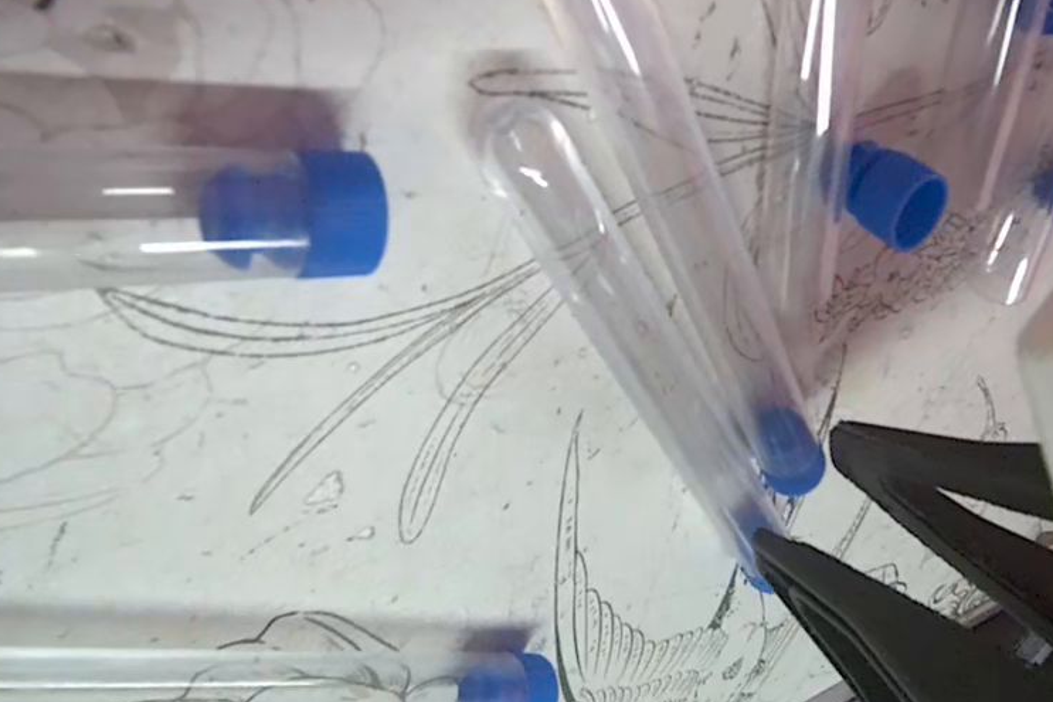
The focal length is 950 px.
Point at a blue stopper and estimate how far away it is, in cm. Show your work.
Pixel: (897, 200)
Opposite edges: (848, 168), (938, 225)
Size in the image = √((938 - 848)² + (225 - 168)²) = 107 px
Real size ≈ 2.1 cm
Distance from the camera = focal length × real size / size in the image = 950 × 2.1 / 107 = 18.6 cm
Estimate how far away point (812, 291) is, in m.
0.211
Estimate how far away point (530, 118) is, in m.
0.144
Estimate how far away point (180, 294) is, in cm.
12.6
